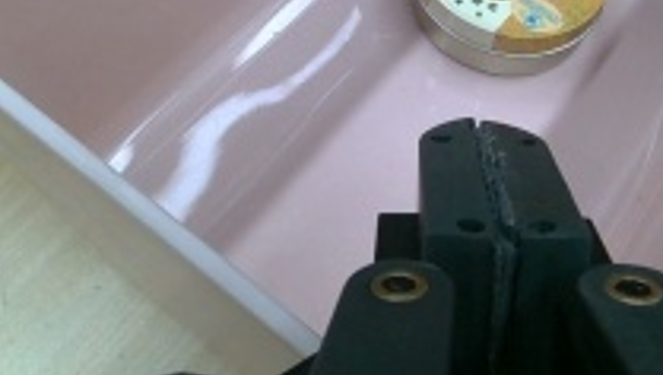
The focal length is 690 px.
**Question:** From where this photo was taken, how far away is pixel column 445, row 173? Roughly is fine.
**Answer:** 10 cm

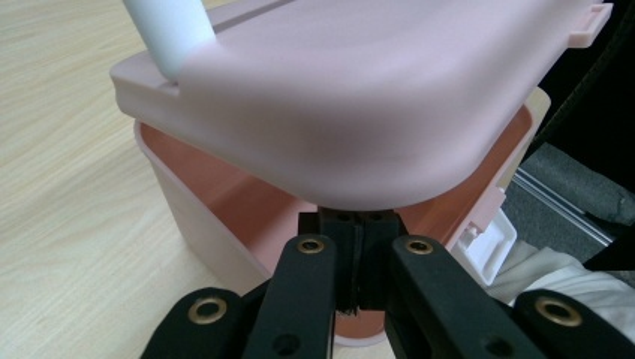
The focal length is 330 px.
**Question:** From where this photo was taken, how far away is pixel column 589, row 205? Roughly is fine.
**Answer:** 125 cm

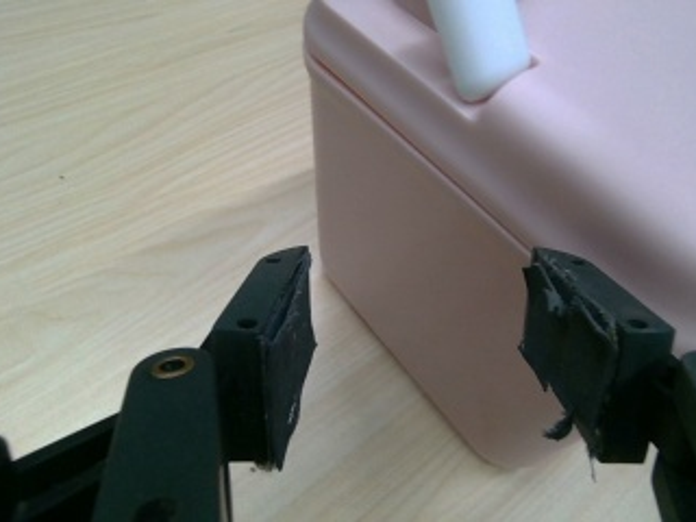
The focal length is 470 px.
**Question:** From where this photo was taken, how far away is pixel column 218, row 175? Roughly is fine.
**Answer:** 30 cm

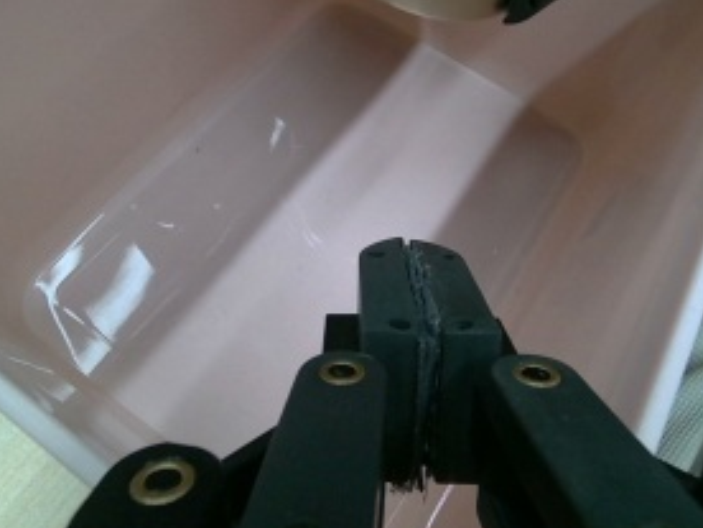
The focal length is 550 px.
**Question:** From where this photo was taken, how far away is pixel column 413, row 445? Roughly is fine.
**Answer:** 8 cm

